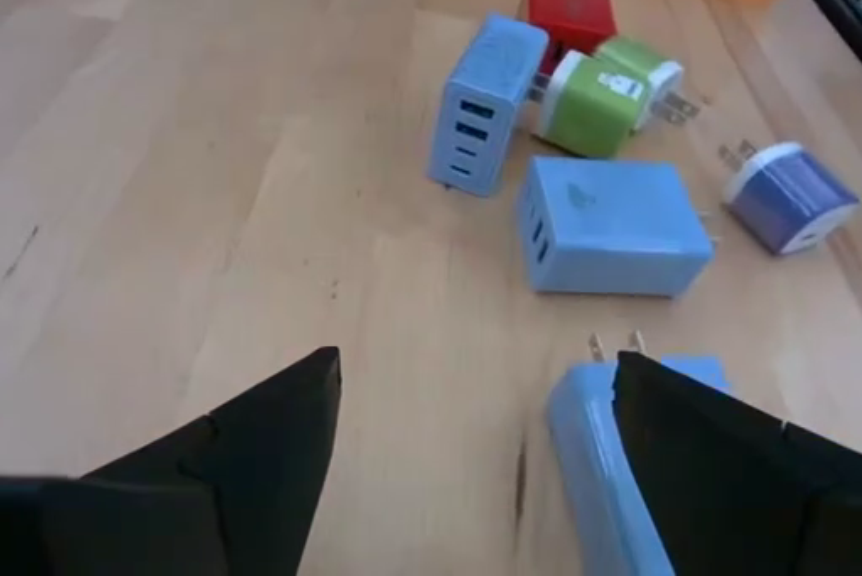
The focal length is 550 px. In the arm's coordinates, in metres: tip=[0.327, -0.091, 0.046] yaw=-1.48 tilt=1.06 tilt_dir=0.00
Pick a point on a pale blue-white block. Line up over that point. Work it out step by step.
Pale blue-white block: at (623, 549)
Going straight down, the gripper lands at: (431, 473)
Error right in the image ≈ 0.040 m
Error up in the image ≈ -0.025 m
Image right, in the arm's axes = (cos(yaw), sin(yaw)) = (cos(-1.48), sin(-1.48)) = (0.091, -0.996)
Image up, in the arm's axes = (-sin(yaw), cos(yaw)) = (0.996, 0.091)
Move = error right * image right + error up * image up = 0.040 * (0.091, -0.996) + (-0.025) * (0.996, 0.091) = (-0.021, -0.042) m
New position = tip + move = (0.327, -0.091) + (-0.021, -0.042) = (0.306, -0.133) m
Distance to move = sqrt((-0.021)^2 + (-0.042)^2) = 0.047 m
Lined up to begin with (within 0.02 m)? 0.047 >= 0.02, so no
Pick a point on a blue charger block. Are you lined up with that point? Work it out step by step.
Blue charger block: at (488, 85)
Going straight down, the gripper lands at: (431, 473)
Error right in the image ≈ 0.013 m
Error up in the image ≈ 0.114 m
Image right, in the arm's axes = (cos(yaw), sin(yaw)) = (cos(-1.48), sin(-1.48)) = (0.091, -0.996)
Image up, in the arm's axes = (-sin(yaw), cos(yaw)) = (0.996, 0.091)
Move = error right * image right + error up * image up = 0.013 * (0.091, -0.996) + 0.114 * (0.996, 0.091) = (0.115, -0.003) m
New position = tip + move = (0.327, -0.091) + (0.115, -0.003) = (0.442, -0.094) m
Distance to move = sqrt(0.115^2 + (-0.003)^2) = 0.115 m
Lined up (within 0.02 m)? 0.115 >= 0.02, so no
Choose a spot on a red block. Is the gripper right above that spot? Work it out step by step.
Red block: at (565, 7)
Going straight down, the gripper lands at: (431, 473)
Error right in the image ≈ 0.064 m
Error up in the image ≈ 0.220 m
Image right, in the arm's axes = (cos(yaw), sin(yaw)) = (cos(-1.48), sin(-1.48)) = (0.091, -0.996)
Image up, in the arm's axes = (-sin(yaw), cos(yaw)) = (0.996, 0.091)
Move = error right * image right + error up * image up = 0.064 * (0.091, -0.996) + 0.220 * (0.996, 0.091) = (0.225, -0.044) m
New position = tip + move = (0.327, -0.091) + (0.225, -0.044) = (0.552, -0.135) m
Distance to move = sqrt(0.225^2 + (-0.044)^2) = 0.229 m
Lined up (within 0.02 m)? 0.229 >= 0.02, so no
